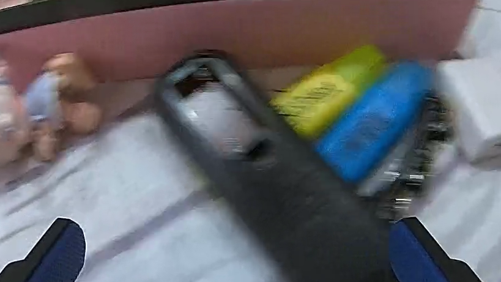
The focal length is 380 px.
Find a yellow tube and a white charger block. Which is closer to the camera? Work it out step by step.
Yellow tube: at (331, 88), depth ≈ 17.1 cm
White charger block: at (487, 112), depth ≈ 15.1 cm
Depths: 15.1 < 17.1
Closer to the camera: white charger block
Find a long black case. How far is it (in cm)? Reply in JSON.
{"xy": [285, 213], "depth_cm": 12.9}
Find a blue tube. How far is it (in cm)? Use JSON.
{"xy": [371, 128], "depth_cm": 15.7}
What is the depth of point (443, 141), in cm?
16.0
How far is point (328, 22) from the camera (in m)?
0.17
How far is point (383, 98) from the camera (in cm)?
16.4
